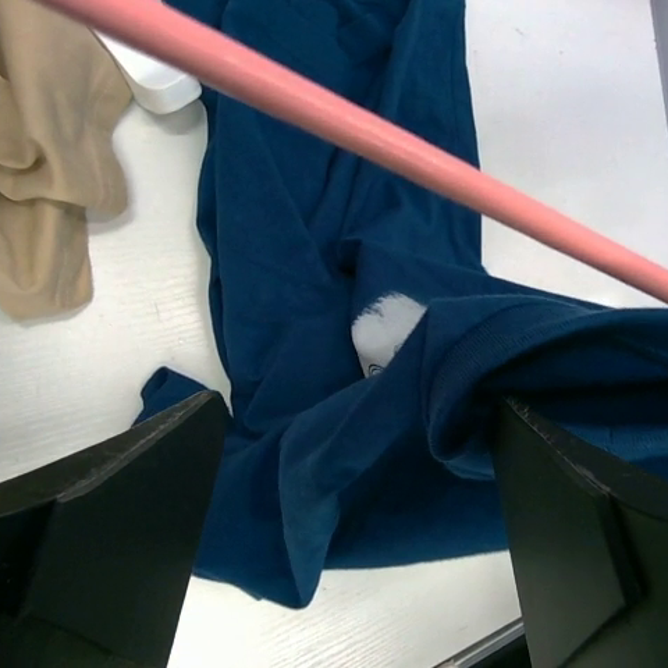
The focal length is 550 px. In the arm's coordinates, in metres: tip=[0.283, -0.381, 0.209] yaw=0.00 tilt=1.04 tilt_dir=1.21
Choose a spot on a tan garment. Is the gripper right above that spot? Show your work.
Tan garment: at (32, 96)
Going straight down, the gripper lands at: (194, 387)
Gap right in the picture ≈ -0.084 m
Gap up in the picture ≈ 0.129 m
Picture right, in the arm's axes = (cos(yaw), sin(yaw)) = (cos(0.00), sin(0.00)) = (1.000, 0.000)
Picture up, in the arm's axes = (-sin(yaw), cos(yaw)) = (0.000, 1.000)
Move = gap right · picture right + gap up · picture up = -0.084 · (1.000, 0.000) + 0.129 · (0.000, 1.000) = (-0.084, 0.129) m
Goal = tip + move = (0.283, -0.381) + (-0.084, 0.129) = (0.199, -0.252) m
Length of the move = √((-0.084)² + 0.129²) = 0.154 m
Lined up (within 0.02 m)? 0.154 ≥ 0.02, so no
